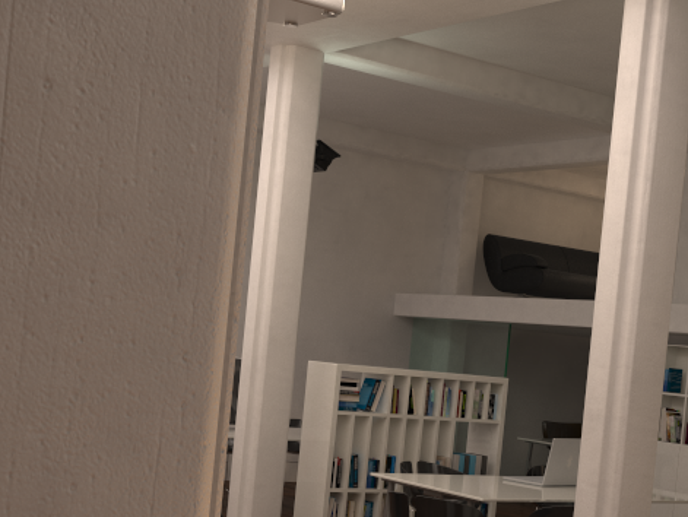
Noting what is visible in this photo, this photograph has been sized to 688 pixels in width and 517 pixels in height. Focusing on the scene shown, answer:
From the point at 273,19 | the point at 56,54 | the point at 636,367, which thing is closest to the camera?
the point at 56,54

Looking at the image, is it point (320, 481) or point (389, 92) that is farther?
point (389, 92)

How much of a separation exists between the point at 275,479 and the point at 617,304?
502 centimetres

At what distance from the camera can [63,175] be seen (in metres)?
1.46

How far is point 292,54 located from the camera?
13.0m

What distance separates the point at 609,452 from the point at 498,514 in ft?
28.6

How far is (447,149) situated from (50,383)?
19.0m

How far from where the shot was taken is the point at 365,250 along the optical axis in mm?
19825

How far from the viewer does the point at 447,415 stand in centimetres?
1408

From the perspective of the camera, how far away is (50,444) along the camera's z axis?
145 cm

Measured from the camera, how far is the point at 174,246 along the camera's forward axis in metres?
1.54

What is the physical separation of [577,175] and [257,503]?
11.0 m

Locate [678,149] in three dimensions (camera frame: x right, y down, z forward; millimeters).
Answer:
(2343, -756, 9159)

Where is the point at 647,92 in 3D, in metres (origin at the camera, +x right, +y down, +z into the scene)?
(2.10, -1.14, 9.08)

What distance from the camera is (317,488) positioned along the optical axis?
13.2 m

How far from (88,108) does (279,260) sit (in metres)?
11.4

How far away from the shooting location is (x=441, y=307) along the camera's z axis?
19.2m

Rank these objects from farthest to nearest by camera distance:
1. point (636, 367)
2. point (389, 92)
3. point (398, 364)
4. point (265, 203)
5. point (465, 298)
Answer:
point (398, 364) → point (465, 298) → point (389, 92) → point (265, 203) → point (636, 367)

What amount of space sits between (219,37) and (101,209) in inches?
10.2

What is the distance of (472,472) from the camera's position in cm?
1422

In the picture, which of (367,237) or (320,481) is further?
(367,237)

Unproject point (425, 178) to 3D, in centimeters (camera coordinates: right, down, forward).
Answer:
(128, -124, 2050)
